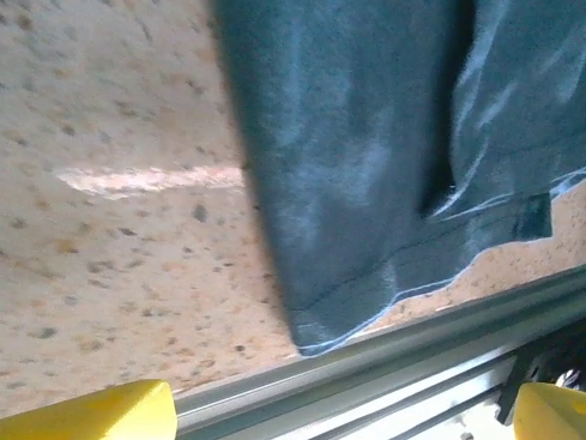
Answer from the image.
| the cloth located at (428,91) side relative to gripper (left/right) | right |
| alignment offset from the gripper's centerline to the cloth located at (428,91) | 0.026 m to the right; 0.046 m up |
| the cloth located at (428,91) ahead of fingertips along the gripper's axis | 0.082 m |
